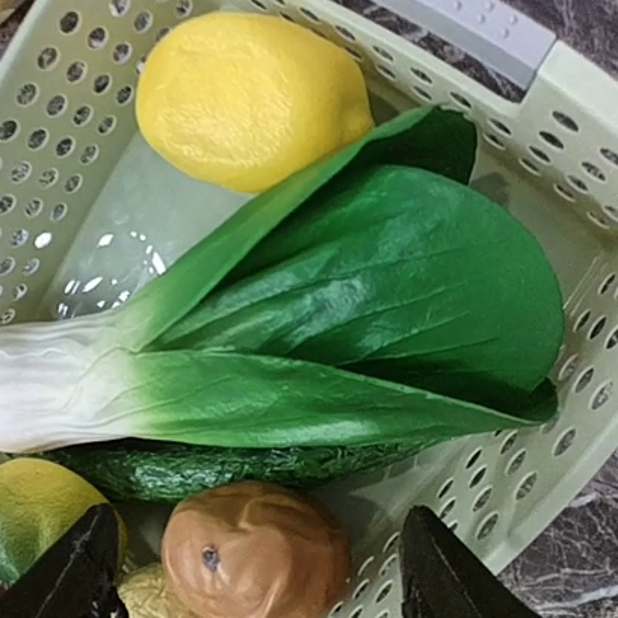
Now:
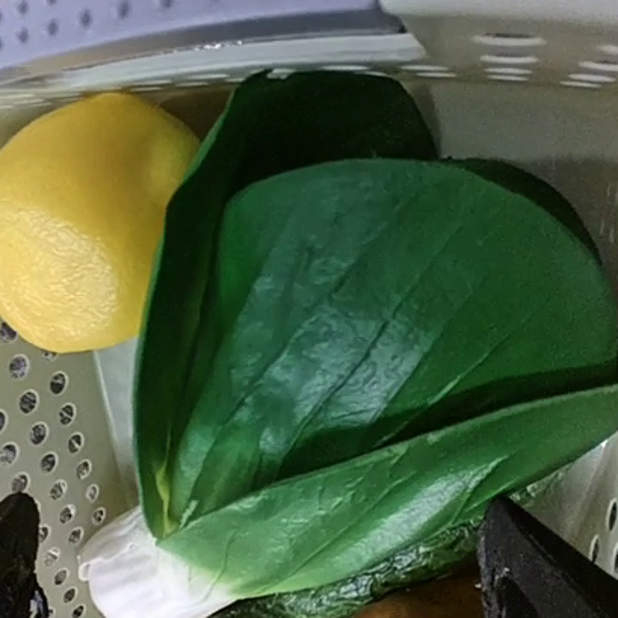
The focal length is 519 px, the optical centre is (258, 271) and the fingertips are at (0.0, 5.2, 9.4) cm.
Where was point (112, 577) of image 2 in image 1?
[7, 373]
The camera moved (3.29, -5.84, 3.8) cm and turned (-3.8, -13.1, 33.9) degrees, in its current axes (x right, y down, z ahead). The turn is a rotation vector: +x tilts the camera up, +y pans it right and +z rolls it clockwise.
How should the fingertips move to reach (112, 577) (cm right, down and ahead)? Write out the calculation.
Same point in image 1: (7, 373)
Lens distortion: too large to triangulate
Estimated depth ≈ 17.7 cm
Right of the camera ≈ -5.8 cm
Down from the camera ≈ 12.2 cm
From the fingertips = (right, down, depth) - fingertips = (-5.8, 12.2, 17.7) - (0.0, 5.2, 9.4) = (-5.8, 7.0, 8.3) cm
Between the fingers? no
